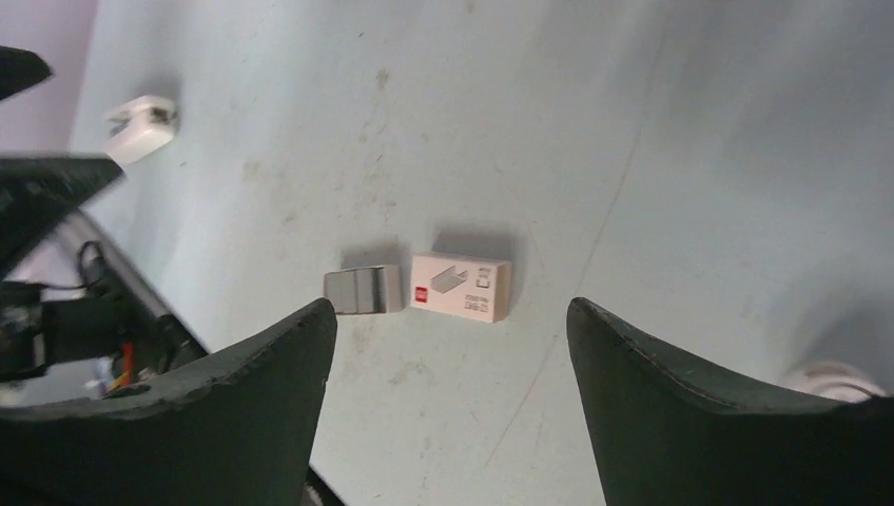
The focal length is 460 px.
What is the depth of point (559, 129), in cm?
22.8
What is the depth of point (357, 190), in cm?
30.4
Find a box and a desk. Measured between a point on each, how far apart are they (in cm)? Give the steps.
Box: at (462, 288), depth ≈ 23.8 cm
Desk: at (685, 158), depth ≈ 19.6 cm
Difference across the image ≈ 11.3 cm
Depth difference = 23.8 - 19.6 = 4.2 cm
Distance = √(difference across the image² + depth difference²) = √(11.3² + 4.2²) = 12.1 cm
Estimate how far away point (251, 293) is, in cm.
36.7
